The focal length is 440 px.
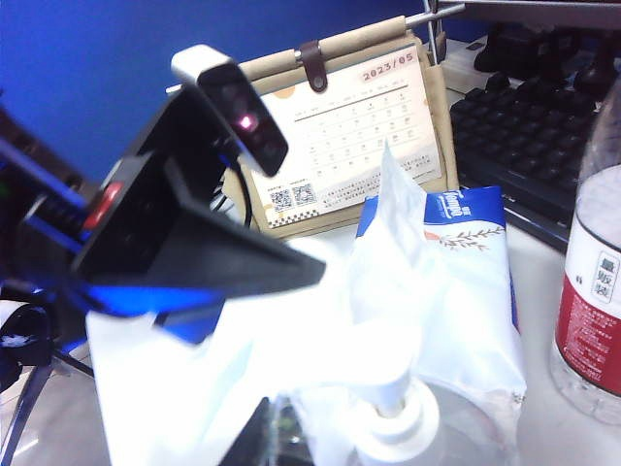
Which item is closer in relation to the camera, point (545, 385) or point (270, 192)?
point (545, 385)

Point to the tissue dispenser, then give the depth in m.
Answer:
[466,282], 0.250 m

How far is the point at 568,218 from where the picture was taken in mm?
312

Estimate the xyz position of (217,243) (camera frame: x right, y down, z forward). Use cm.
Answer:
(-3.8, 0.5, 17.2)

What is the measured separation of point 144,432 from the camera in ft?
1.010

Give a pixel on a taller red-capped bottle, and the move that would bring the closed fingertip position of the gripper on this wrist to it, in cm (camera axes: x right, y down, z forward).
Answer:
(592, 302), offset (12.8, -0.7, 9.6)

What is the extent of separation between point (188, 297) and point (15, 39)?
434 mm

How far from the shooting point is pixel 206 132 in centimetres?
22.8

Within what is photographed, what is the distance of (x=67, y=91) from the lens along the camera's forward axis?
0.487 meters

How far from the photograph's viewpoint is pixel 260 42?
550 millimetres

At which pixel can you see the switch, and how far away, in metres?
(398, 422), 0.133 metres

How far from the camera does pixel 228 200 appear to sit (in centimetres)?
50.3

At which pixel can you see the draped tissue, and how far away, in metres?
(224, 380), 0.322 metres

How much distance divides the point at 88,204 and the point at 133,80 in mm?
400

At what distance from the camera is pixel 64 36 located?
1.509 feet

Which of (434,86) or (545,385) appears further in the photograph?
(434,86)

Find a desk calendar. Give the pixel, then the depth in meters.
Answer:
(349, 127), 0.376 meters

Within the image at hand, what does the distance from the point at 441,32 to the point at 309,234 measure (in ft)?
1.339

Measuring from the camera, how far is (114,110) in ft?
1.697

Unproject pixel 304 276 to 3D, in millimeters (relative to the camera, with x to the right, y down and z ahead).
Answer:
(-4, 16, 154)

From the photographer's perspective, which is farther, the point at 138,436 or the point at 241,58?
the point at 241,58

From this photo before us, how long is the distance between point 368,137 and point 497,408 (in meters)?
0.235
